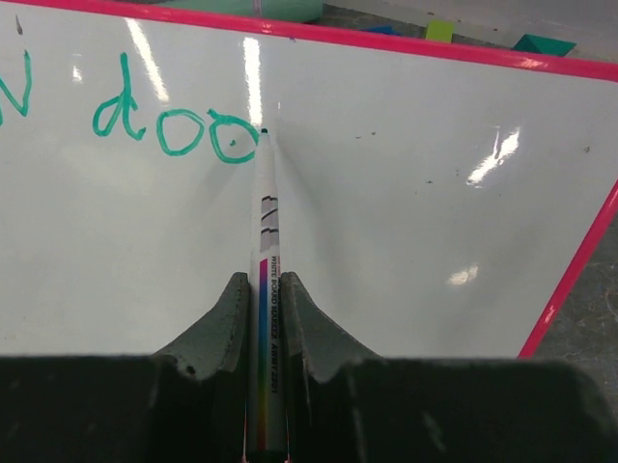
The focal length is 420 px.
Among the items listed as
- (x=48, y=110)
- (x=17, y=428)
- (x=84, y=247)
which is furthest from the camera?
(x=84, y=247)

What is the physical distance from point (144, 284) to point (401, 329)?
0.15 m

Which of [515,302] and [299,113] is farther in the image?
[515,302]

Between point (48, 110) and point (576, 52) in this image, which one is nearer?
point (48, 110)

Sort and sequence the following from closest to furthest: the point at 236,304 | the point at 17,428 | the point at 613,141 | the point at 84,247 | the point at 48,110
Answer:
the point at 17,428 → the point at 236,304 → the point at 613,141 → the point at 48,110 → the point at 84,247

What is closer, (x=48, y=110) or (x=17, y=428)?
(x=17, y=428)

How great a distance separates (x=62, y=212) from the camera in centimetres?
23.0

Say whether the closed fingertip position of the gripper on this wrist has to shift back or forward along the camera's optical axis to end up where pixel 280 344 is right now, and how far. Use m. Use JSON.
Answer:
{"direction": "back", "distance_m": 0.041}

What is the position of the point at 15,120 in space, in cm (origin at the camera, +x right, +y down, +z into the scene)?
(-15.5, -5.9, 20.6)

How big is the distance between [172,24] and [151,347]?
0.20 metres

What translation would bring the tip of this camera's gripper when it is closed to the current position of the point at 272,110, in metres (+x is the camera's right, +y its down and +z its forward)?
(-0.002, -0.072, 0.039)

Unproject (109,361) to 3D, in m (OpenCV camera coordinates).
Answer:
(-0.017, 0.011, 0.034)

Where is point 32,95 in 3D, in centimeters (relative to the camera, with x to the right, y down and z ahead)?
(-14.1, -6.9, 19.9)

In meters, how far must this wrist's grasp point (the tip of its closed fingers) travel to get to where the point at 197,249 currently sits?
0.09

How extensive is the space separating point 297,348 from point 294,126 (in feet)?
0.42

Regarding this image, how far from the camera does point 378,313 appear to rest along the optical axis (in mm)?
233

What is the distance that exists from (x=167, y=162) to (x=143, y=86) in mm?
38

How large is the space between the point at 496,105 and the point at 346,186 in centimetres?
7.0

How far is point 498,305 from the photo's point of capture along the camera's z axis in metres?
0.22

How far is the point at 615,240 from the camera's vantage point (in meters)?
0.41

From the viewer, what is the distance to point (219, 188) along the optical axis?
8.24 inches

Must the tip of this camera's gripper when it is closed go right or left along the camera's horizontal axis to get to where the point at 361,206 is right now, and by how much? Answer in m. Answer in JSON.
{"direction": "right", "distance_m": 0.040}

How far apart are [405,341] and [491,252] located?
0.229 ft

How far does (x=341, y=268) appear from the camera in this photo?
0.729ft

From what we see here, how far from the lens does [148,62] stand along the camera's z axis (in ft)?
0.60

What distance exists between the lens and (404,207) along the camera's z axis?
203mm

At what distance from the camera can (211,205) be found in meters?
0.21
